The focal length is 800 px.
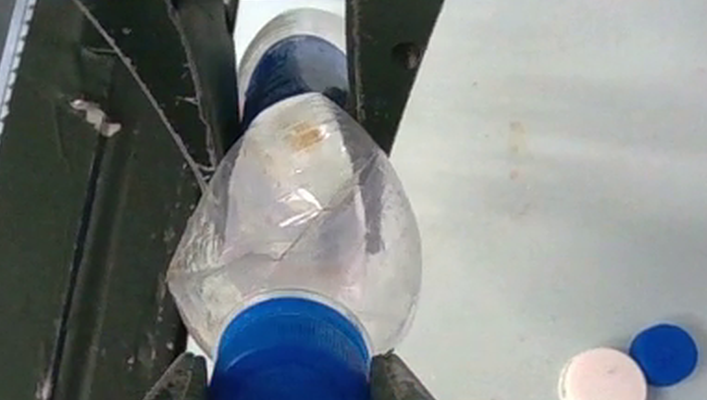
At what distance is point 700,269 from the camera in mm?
423

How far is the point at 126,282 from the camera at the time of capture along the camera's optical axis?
415 millimetres

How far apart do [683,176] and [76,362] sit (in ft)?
1.10

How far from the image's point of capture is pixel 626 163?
1.462ft

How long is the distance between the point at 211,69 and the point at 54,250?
10.12 inches

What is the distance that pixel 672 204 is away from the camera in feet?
1.43

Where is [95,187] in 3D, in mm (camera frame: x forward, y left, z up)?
(435, 143, 7)

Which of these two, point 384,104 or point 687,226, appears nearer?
point 384,104

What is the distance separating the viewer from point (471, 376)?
0.40m

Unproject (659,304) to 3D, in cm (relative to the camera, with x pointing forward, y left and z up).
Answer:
(41.5, -15.6, -5.4)

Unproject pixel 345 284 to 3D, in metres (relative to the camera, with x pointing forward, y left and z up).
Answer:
(0.169, 0.002, -0.018)

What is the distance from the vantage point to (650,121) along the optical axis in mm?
455

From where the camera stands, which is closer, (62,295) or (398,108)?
(398,108)

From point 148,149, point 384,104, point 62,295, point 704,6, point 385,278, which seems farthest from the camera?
point 704,6

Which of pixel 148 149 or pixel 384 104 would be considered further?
pixel 148 149

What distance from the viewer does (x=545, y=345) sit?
407mm

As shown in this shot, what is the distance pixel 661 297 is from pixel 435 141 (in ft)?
0.47

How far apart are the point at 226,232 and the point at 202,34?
52 millimetres

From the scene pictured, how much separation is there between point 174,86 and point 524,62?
12.31 inches

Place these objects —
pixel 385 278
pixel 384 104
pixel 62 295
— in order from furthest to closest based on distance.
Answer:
1. pixel 62 295
2. pixel 384 104
3. pixel 385 278

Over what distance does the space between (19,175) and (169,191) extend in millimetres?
85

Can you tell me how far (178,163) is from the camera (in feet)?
1.45

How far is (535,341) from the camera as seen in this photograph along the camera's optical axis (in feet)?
1.34
